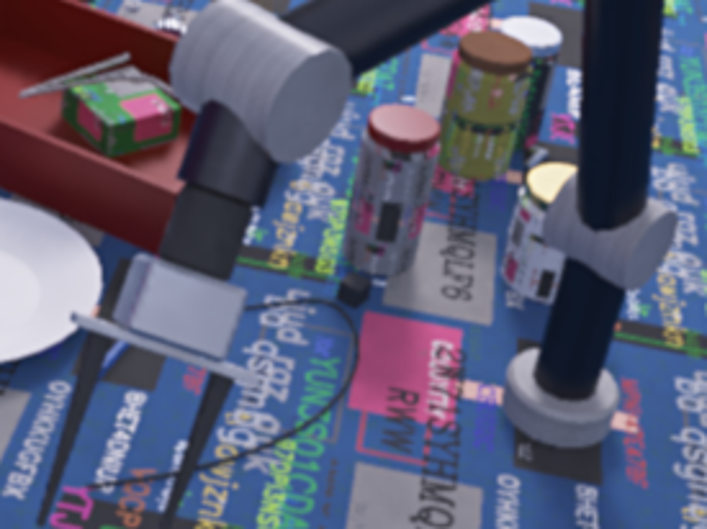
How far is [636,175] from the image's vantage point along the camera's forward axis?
3.700 feet

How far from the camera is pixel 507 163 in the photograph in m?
1.607

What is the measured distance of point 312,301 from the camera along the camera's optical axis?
1.381 m

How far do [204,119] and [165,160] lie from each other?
0.695m

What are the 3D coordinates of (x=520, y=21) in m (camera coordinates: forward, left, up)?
(1.629, -0.177, 0.258)

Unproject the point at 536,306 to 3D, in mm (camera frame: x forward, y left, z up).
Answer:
(1435, -167, -38)

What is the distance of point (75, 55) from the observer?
5.460 feet

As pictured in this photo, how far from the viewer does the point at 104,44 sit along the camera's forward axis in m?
1.640

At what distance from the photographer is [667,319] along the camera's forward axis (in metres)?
1.452

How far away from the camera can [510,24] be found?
1.620 meters

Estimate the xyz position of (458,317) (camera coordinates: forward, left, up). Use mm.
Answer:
(1402, -95, -47)

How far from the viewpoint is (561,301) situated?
1.232 m

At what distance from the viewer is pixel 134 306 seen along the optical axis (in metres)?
0.830

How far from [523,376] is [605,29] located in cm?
36.7
